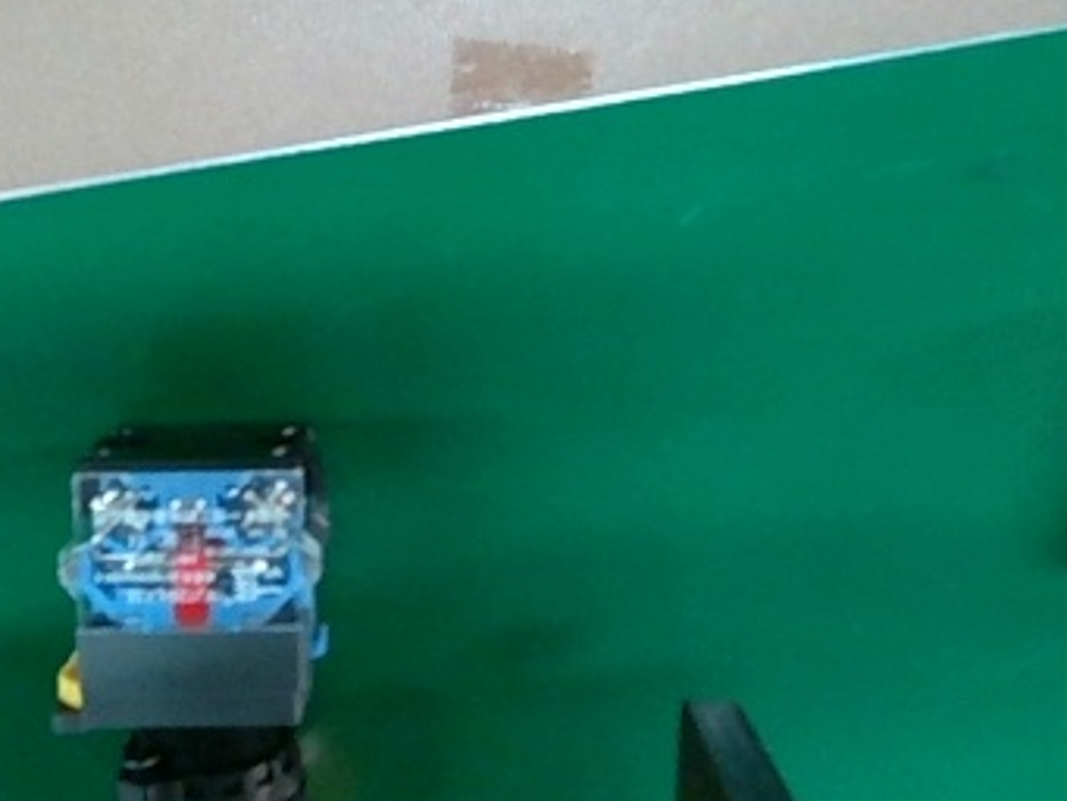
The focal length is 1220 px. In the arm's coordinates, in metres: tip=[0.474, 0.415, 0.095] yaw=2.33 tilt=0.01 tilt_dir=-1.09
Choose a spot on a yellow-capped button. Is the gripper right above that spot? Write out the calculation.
Yellow-capped button: at (195, 633)
Spot straight below the gripper: (348, 643)
Offset right in the image ≈ -0.015 m
Offset up in the image ≈ 0.020 m
Image right, in the arm's axes = (cos(yaw), sin(yaw)) = (cos(2.33), sin(2.33)) = (-0.688, 0.725)
Image up, in the arm's axes = (-sin(yaw), cos(yaw)) = (-0.725, -0.688)
Move = offset right · image right + offset up · image up = -0.015 · (-0.688, 0.725) + 0.020 · (-0.725, -0.688) = (-0.004, -0.025) m
Target = tip + move = (0.474, 0.415) + (-0.004, -0.025) = (0.470, 0.390) m
Distance to move = √((-0.004)² + (-0.025)²) = 0.025 m
Lined up (within 0.02 m)? 0.025 ≥ 0.02, so no
